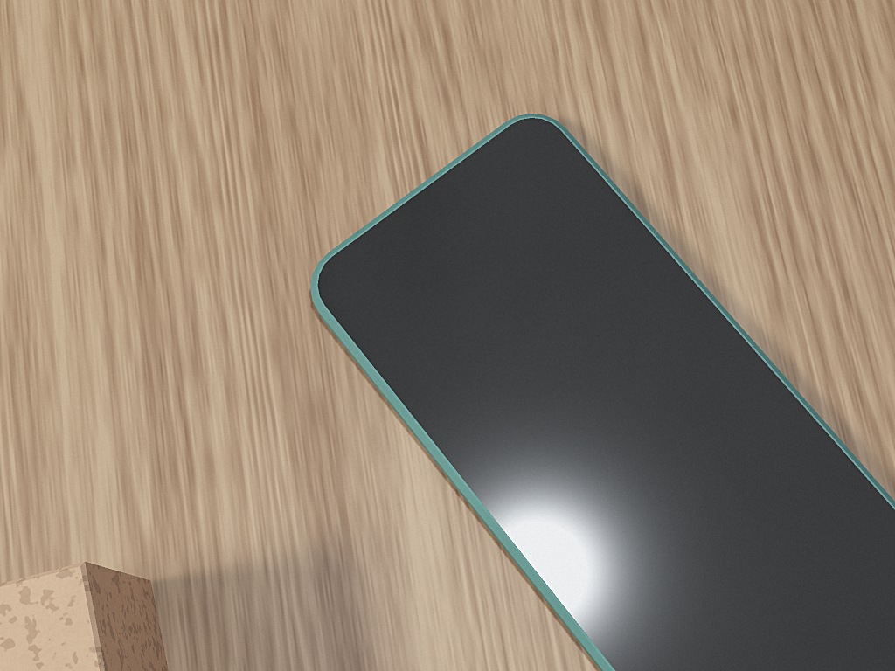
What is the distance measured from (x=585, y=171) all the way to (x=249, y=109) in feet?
0.290

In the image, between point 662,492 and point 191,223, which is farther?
point 191,223

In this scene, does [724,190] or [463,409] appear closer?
[463,409]

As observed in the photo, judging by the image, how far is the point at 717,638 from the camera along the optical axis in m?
0.284

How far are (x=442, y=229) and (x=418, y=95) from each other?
4.1cm

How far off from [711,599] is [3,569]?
16.5 centimetres

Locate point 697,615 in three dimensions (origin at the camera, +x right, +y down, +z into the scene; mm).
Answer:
(56, 63, 285)

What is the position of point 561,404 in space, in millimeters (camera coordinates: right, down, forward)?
(27, 16, 297)

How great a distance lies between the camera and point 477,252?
1.008 ft

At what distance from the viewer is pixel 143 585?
287 millimetres

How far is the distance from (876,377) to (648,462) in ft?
0.205

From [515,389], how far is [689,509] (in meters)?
0.049

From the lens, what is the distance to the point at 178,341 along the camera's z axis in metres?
0.311

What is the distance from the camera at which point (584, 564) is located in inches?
11.34

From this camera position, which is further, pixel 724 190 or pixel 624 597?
pixel 724 190

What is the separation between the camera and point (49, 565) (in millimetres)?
297

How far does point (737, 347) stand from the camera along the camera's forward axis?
301 mm

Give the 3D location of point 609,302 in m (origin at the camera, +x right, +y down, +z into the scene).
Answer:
(0.039, -0.008, 0.304)

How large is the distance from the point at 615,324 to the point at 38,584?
0.469ft

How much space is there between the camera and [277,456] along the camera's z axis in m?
0.303

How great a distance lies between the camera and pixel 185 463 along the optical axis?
0.993 ft
